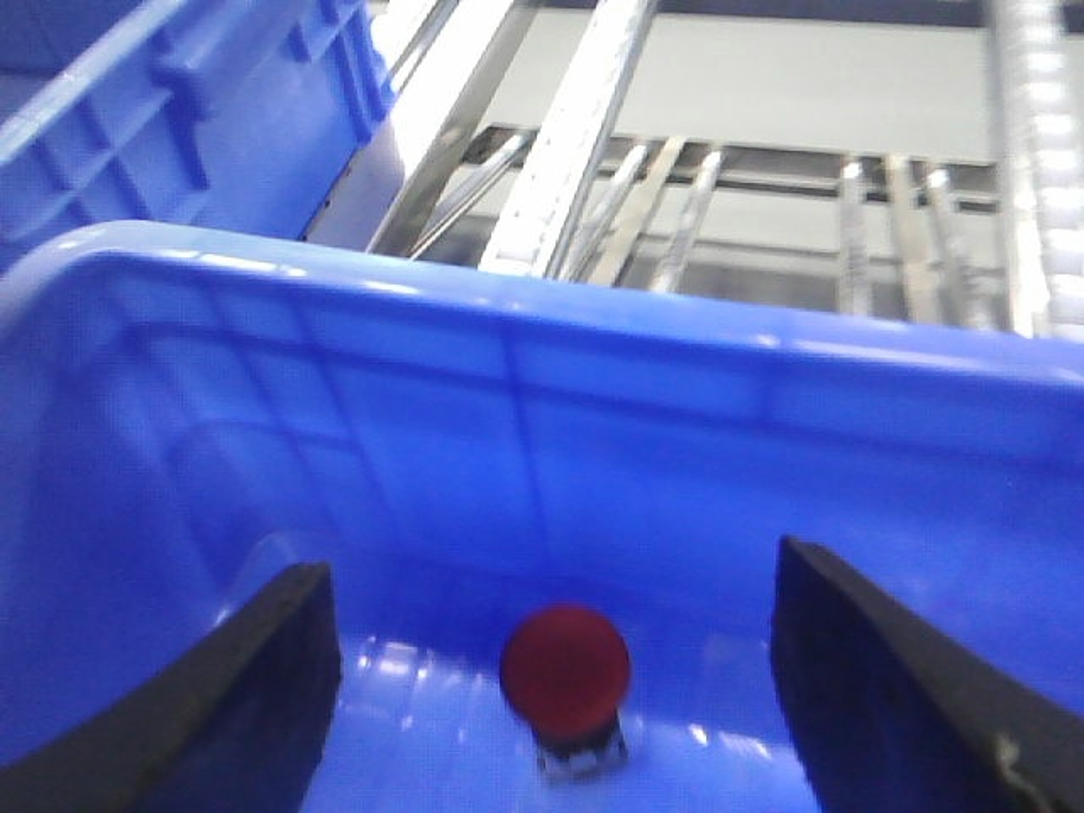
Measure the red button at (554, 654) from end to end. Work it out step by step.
Physical size ~ 3.6 cm
Edge pixels: (529, 616), (602, 725)
Size in pixels = sqrt((602 - 529)**2 + (725 - 616)**2) = 131 px
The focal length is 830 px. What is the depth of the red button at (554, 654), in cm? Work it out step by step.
Depth = focal length * physical size / size in pixels = 830 * 3.6 / 131 = 22.8 cm
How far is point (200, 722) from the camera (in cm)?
7.6
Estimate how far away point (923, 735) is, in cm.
7.6
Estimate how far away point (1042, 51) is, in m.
0.547
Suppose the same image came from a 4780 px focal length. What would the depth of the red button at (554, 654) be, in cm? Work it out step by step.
Depth = focal length * physical size / size in pixels = 4780 * 3.6 / 131 = 131.4 cm
